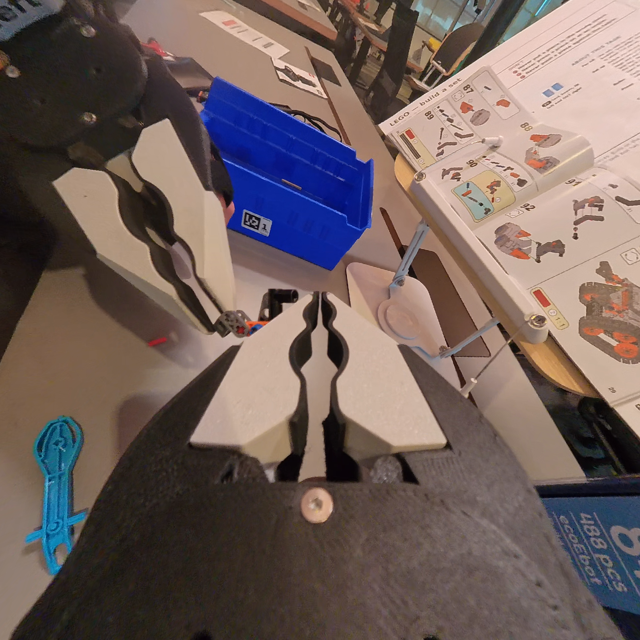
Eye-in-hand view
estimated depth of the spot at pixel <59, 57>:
12.6 cm
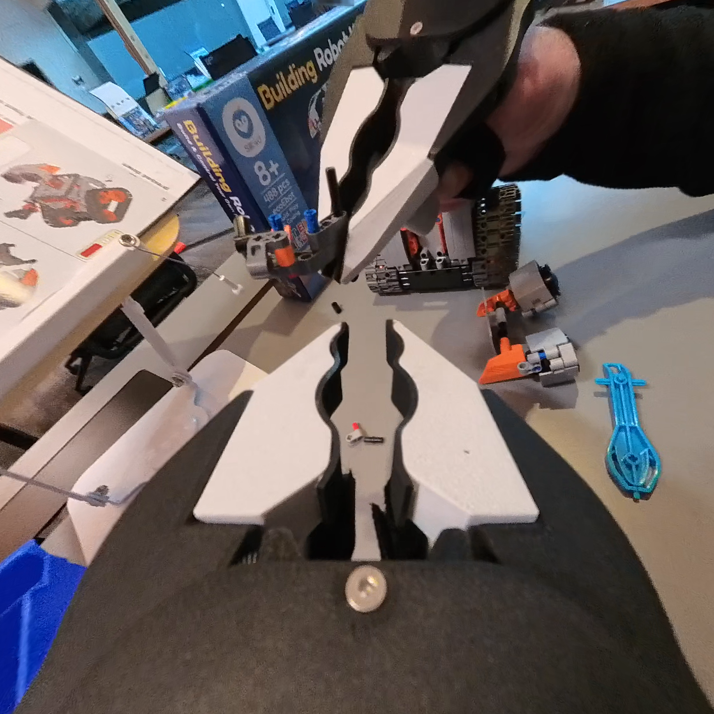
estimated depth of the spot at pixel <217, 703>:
4.0 cm
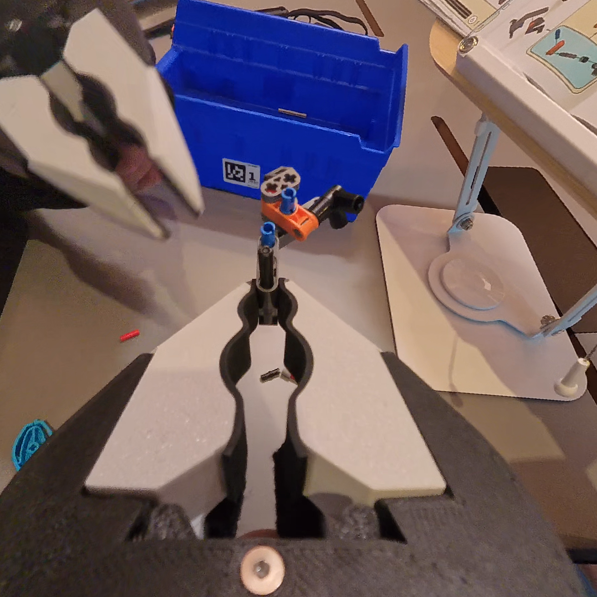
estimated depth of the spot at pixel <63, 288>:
31.1 cm
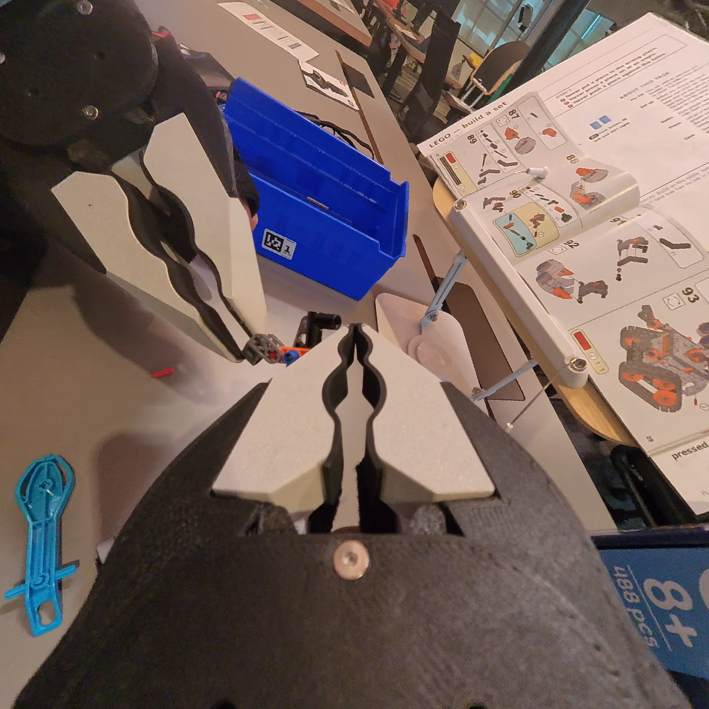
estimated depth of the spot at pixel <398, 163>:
83.8 cm
